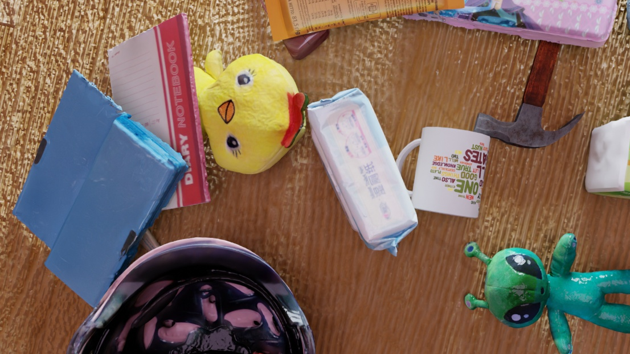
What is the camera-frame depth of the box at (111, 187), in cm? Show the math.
Edge pixels: (150, 131), (45, 265)
Physical size parallel to the image plane ≈ 19.5 cm
Size in the image = √((150 - 45)² + (265 - 131)²) = 170 px
Focal length ≈ 520 px
Distance = focal length · physical size / size in the image = 520 · 19.5 / 170 = 59.6 cm
